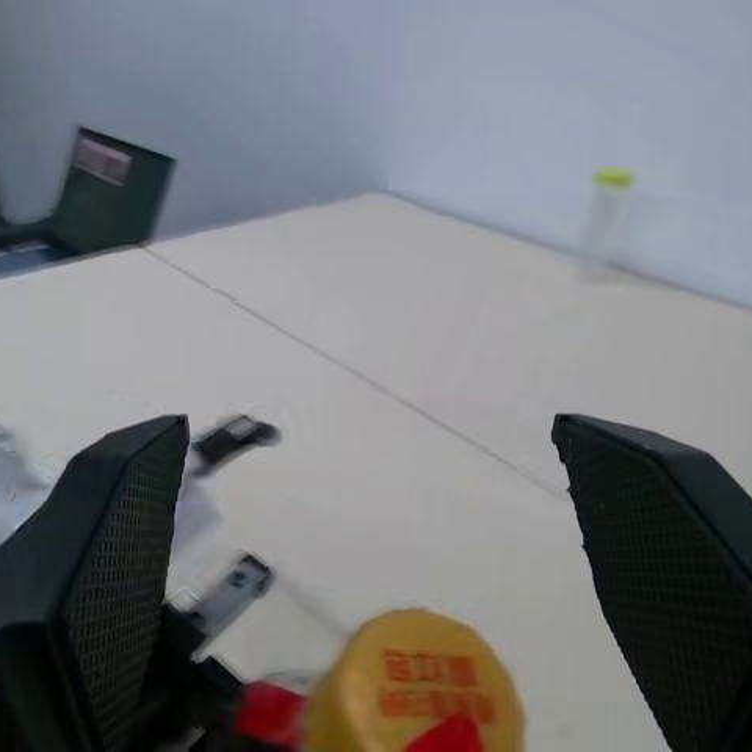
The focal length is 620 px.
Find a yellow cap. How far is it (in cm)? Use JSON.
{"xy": [415, 669], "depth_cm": 10.6}
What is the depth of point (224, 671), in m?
0.177
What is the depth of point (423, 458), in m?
0.400
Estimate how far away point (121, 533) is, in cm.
7.2
